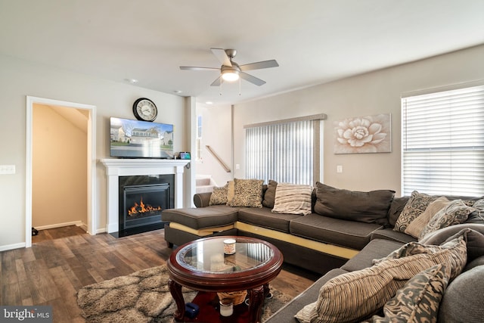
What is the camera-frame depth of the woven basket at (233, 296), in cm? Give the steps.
Edge pixels: (217, 297), (247, 294)
Real span across the view ≈ 20.8 cm
Span in the image = √((247 - 217)² + (297 - 294)²) = 30 px
Focal length ≈ 240 px
Distance from the camera = focal length · real span / span in the image = 240 · 20.8 / 30 = 166.4 cm
